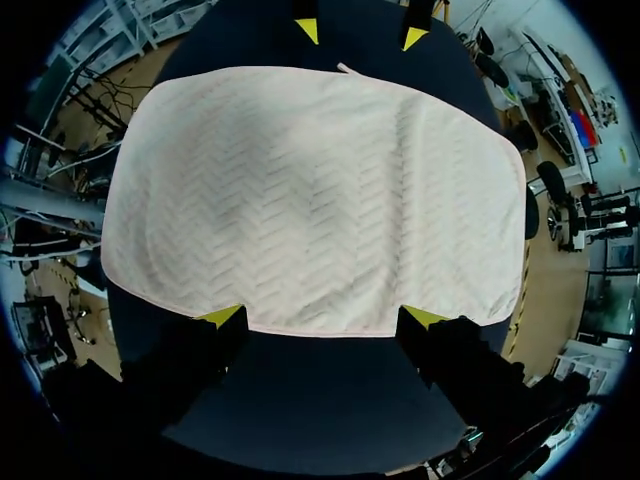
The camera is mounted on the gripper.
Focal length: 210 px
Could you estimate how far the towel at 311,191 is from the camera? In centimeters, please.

22.7 centimeters.

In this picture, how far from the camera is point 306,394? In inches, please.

It's 8.3 inches away.

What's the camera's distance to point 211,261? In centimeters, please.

Approximately 20.9 centimeters.

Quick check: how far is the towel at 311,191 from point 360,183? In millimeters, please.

I get 56 millimeters.

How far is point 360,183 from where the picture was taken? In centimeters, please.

Depth: 23.2 centimeters.

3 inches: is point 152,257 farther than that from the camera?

Yes.

